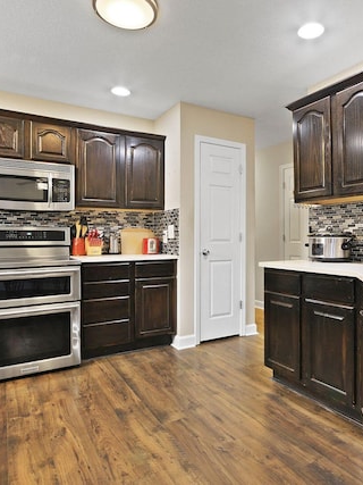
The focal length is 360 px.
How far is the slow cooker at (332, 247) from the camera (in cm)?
268.6
